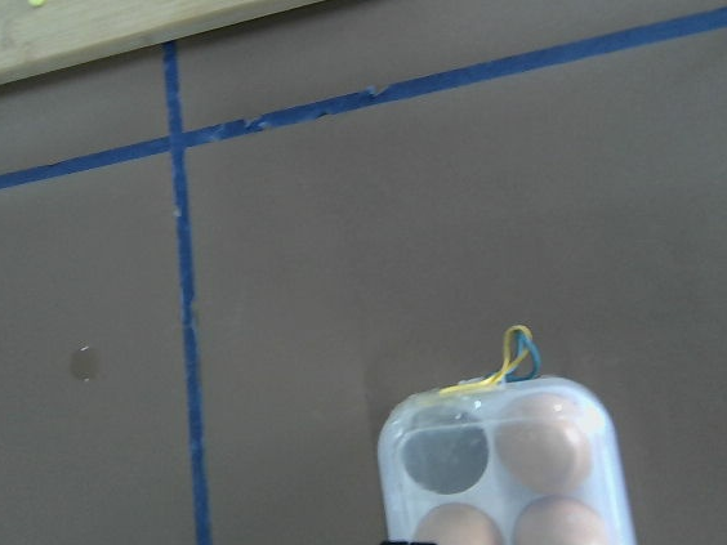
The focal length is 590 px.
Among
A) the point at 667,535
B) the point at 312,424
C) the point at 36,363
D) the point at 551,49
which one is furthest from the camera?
the point at 36,363

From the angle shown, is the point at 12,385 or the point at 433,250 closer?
the point at 433,250

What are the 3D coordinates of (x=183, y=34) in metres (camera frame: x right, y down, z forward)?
(-0.115, -0.152, 0.374)

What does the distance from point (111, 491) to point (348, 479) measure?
16.4 centimetres

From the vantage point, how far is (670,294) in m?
0.297

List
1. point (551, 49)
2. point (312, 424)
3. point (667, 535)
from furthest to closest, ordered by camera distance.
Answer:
point (312, 424) → point (551, 49) → point (667, 535)

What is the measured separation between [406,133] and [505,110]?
0.056m

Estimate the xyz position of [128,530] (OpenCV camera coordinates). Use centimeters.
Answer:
(-15.1, 16.6, 38.5)

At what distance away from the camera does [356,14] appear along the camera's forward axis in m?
0.353

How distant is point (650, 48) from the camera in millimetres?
304

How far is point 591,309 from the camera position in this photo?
1.009 feet

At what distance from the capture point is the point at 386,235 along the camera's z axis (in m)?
0.341

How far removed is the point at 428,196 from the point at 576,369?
0.120 metres

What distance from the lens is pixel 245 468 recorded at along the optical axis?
0.362 metres

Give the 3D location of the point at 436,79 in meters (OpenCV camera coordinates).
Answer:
(0.041, -0.110, 0.336)

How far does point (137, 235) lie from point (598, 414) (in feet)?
0.974

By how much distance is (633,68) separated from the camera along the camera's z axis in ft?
1.005

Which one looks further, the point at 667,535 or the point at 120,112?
the point at 120,112

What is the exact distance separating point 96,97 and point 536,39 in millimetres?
293

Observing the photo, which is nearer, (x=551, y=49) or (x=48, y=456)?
(x=551, y=49)

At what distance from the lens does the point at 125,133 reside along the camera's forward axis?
0.398 m

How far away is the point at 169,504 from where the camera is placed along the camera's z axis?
376mm

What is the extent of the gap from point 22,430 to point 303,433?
0.213 meters
